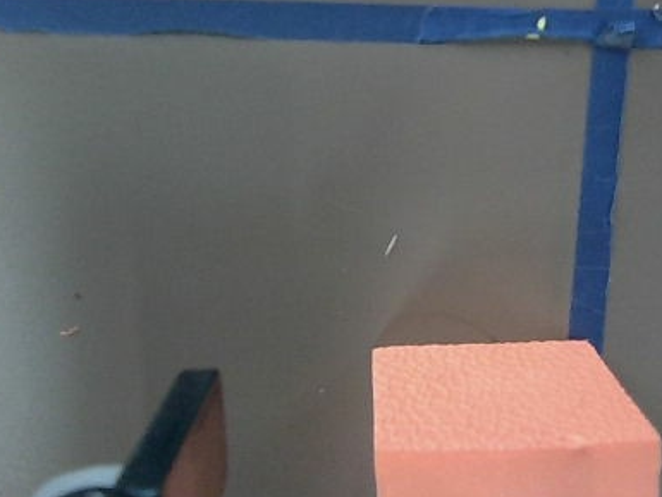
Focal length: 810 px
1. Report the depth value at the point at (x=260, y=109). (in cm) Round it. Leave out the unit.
21
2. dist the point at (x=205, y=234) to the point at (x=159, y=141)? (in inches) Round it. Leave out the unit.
1
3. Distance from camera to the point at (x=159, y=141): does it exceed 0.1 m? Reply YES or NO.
YES
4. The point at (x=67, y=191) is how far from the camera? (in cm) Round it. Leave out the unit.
22
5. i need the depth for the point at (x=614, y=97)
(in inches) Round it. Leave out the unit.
8
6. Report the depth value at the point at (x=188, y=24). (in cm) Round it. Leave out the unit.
20
